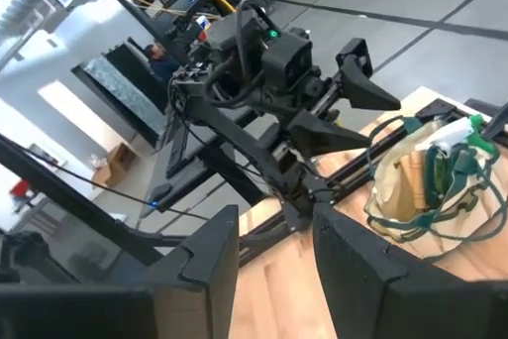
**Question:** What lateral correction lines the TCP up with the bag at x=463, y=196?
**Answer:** Right: 0.284 m

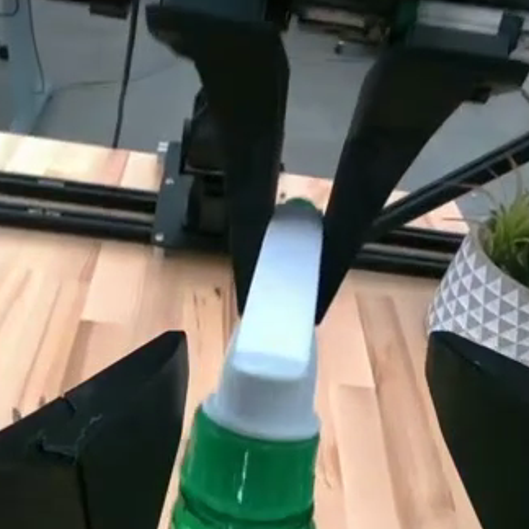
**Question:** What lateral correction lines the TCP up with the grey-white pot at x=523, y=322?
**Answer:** Right: 0.215 m

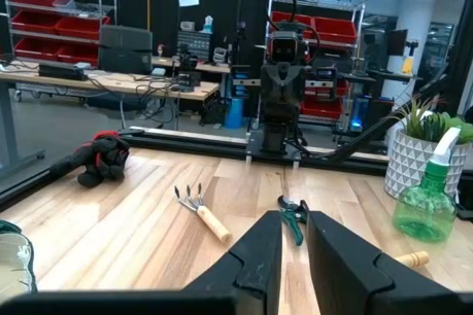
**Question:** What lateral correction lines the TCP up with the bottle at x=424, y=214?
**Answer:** Right: 0.222 m

